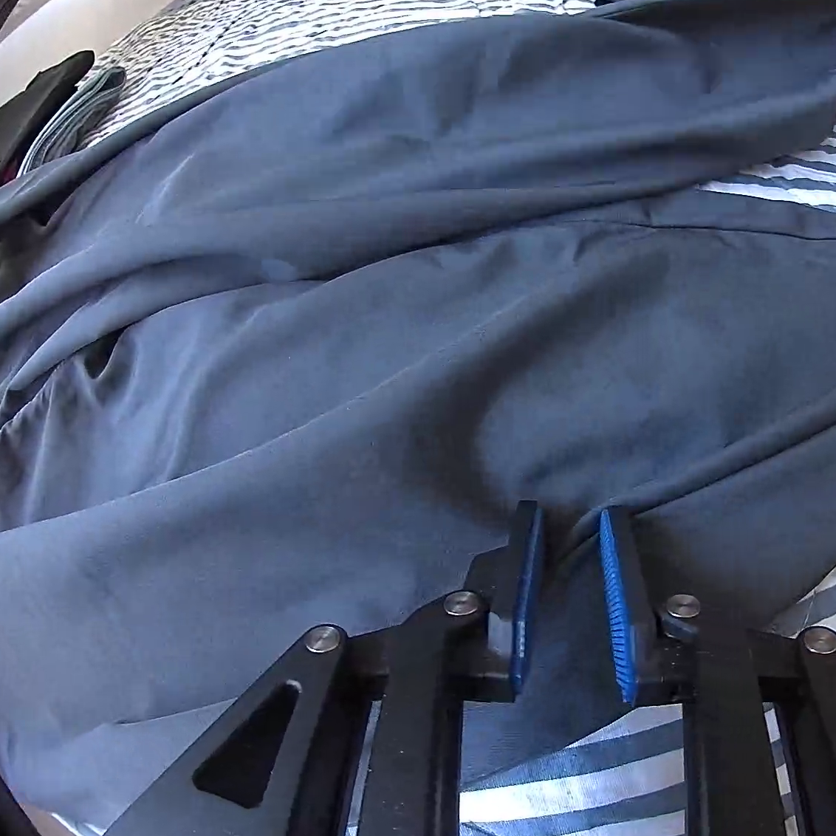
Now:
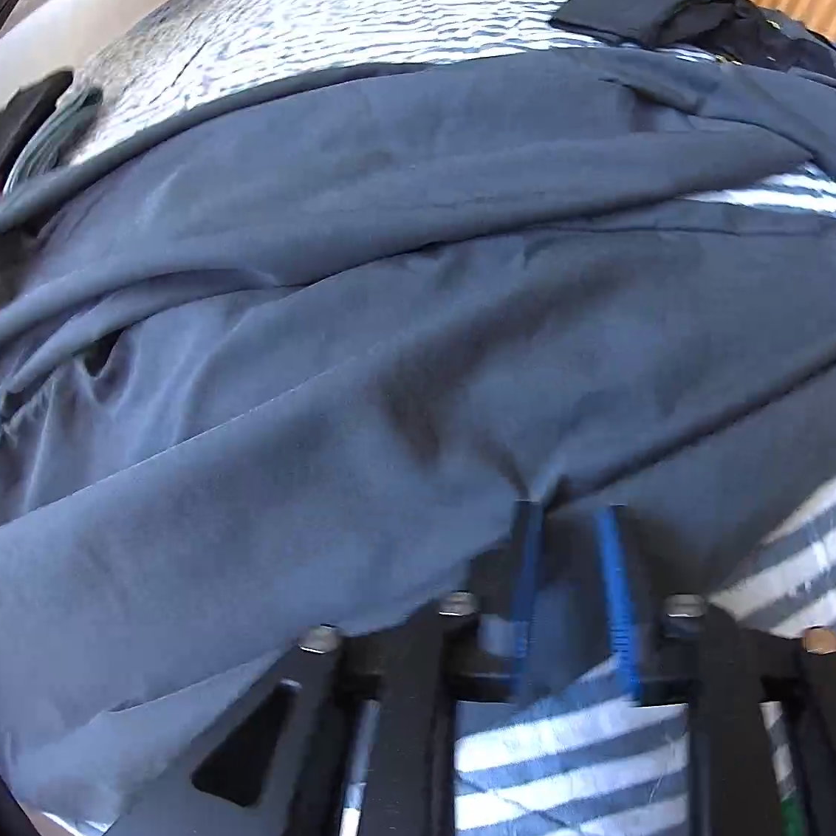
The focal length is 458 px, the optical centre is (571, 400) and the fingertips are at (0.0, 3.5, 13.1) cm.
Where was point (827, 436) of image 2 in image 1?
out of view
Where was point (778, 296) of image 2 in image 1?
out of view
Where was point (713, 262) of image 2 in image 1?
[779, 269]
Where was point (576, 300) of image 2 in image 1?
[631, 307]
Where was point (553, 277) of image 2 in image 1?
[605, 281]
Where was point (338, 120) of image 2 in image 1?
[362, 89]
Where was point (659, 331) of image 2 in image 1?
[723, 345]
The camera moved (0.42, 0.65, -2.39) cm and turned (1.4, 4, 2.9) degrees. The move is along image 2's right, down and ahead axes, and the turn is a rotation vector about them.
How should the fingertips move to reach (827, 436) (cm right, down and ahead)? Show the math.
Same point in image 1: out of view, so can't triangulate
Estimated depth ≈ 16.4 cm
Right of the camera ≈ 10.4 cm
Down from the camera ≈ 1.5 cm
From the fingertips = (right, down, depth) - fingertips = (10.4, 1.5, 16.4) - (0.0, 3.5, 13.1) = (10.4, -2.0, 3.3) cm
Between the fingers? no
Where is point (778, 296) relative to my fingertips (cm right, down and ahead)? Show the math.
Same point in image 1: out of view, so can't triangulate
Estimated depth ≈ 19.5 cm
Right of the camera ≈ 9.7 cm
Down from the camera ≈ -4.9 cm
From the fingertips = (right, down, depth) - fingertips = (9.7, -4.9, 19.5) - (0.0, 3.5, 13.1) = (9.7, -8.4, 6.4) cm
Between the fingers? no
